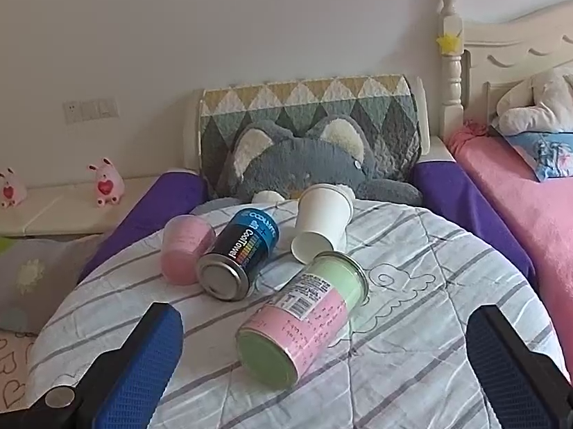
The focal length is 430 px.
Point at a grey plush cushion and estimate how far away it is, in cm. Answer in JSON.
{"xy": [302, 156], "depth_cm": 112.7}
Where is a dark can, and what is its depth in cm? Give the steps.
Position in the image: (238, 254)
Endpoints: (215, 238), (260, 268)
Span in pixels = sqrt((260 - 215)^2 + (268 - 238)^2) = 54 px
Actual span: about 5.9 cm
Distance from the camera = focal length * actual span / span in pixels = 430 * 5.9 / 54 = 47.0 cm
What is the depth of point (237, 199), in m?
1.14
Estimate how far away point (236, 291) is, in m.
0.45
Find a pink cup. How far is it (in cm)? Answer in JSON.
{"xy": [185, 247], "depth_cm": 47.8}
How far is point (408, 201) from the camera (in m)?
1.04
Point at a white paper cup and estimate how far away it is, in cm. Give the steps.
Position in the image: (322, 223)
Endpoints: (296, 219), (346, 229)
Span in pixels = sqrt((346 - 296)^2 + (229 - 219)^2) = 51 px
Actual span: about 6.3 cm
Distance from the camera = focal length * actual span / span in pixels = 430 * 6.3 / 51 = 53.1 cm
